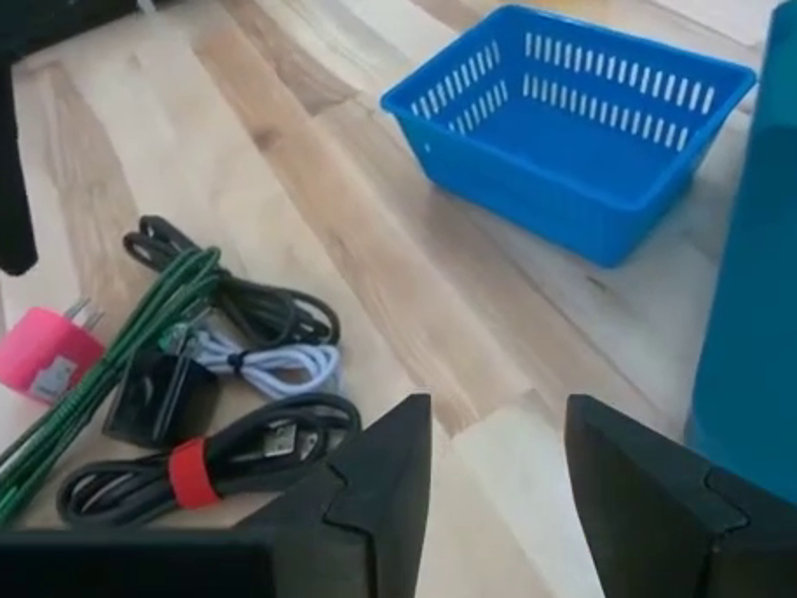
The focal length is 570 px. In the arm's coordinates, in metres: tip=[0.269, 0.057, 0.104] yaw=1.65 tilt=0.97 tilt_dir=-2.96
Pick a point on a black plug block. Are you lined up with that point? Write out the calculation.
Black plug block: pixel (168, 394)
Where the gripper would land if lowered straight down: (521, 555)
Gap right in the picture ≈ -0.146 m
Gap up in the picture ≈ 0.062 m
Picture right, in the arm's axes = (cos(yaw), sin(yaw)) = (cos(1.65), sin(1.65)) = (-0.079, 0.997)
Picture up, in the arm's axes = (-sin(yaw), cos(yaw)) = (-0.997, -0.079)
Move = gap right × picture right + gap up × picture up = -0.146 × (-0.079, 0.997) + 0.062 × (-0.997, -0.079) = (-0.050, -0.150) m
Goal = tip + move = (0.269, 0.057) + (-0.050, -0.150) = (0.219, -0.093) m
Distance to move = √((-0.050)² + (-0.150)²) = 0.158 m
Lined up (within 0.02 m)? 0.158 ≥ 0.02, so no
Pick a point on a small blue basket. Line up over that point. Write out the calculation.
Small blue basket: pixel (562, 114)
Where the gripper would land if lowered straight down: (521, 555)
Gap right in the picture ≈ 0.043 m
Gap up in the picture ≈ 0.257 m
Picture right, in the arm's axes = (cos(yaw), sin(yaw)) = (cos(1.65), sin(1.65)) = (-0.079, 0.997)
Picture up, in the arm's axes = (-sin(yaw), cos(yaw)) = (-0.997, -0.079)
Move = gap right × picture right + gap up × picture up = 0.043 × (-0.079, 0.997) + 0.257 × (-0.997, -0.079) = (-0.260, 0.023) m
Goal = tip + move = (0.269, 0.057) + (-0.260, 0.023) = (0.009, 0.080) m
Distance to move = √((-0.260)² + 0.023²) = 0.261 m
Lined up before moving (within 0.02 m)? 0.261 ≥ 0.02, so no
